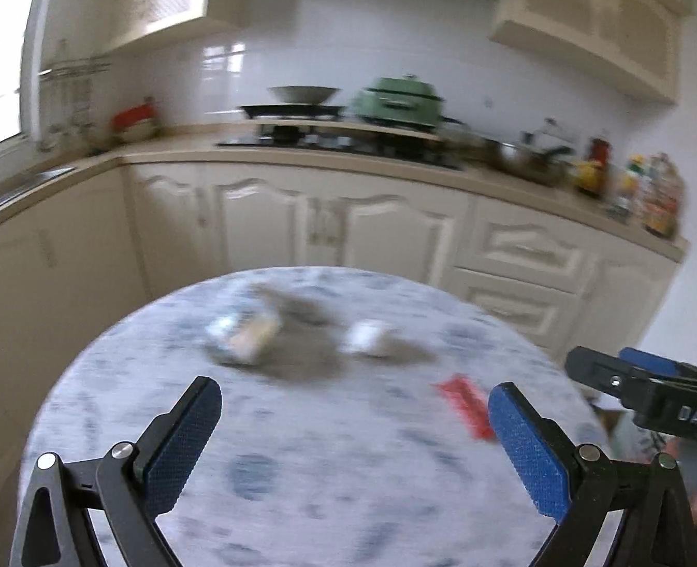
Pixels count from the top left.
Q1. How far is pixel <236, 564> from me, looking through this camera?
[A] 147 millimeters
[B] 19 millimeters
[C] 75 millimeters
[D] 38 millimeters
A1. A

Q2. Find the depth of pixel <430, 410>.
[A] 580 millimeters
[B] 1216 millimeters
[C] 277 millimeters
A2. C

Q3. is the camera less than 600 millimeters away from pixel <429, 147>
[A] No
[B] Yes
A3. A

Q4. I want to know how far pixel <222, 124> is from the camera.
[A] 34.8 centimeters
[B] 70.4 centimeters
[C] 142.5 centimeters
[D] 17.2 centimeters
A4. C

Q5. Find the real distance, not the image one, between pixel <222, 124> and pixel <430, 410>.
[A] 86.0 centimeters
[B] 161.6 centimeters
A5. B

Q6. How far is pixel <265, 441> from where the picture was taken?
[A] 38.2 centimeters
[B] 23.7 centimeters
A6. B

